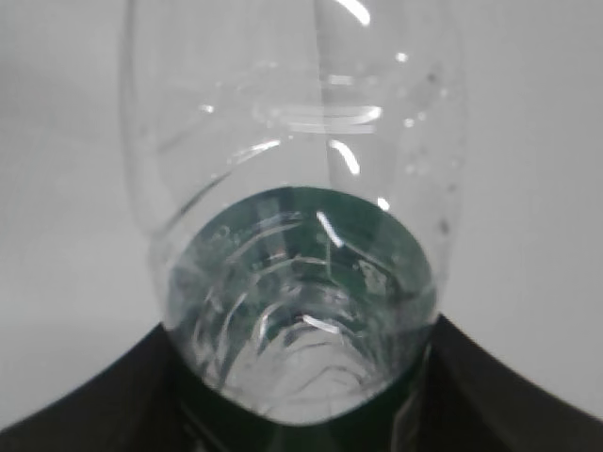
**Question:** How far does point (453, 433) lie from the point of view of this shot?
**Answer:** 77 millimetres.

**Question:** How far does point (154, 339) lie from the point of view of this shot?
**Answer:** 91 millimetres.

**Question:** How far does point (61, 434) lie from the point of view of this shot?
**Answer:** 62 millimetres.

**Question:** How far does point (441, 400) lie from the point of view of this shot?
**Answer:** 83 millimetres.

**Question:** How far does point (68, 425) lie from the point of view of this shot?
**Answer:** 65 millimetres.

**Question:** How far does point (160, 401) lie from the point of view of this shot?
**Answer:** 77 millimetres.

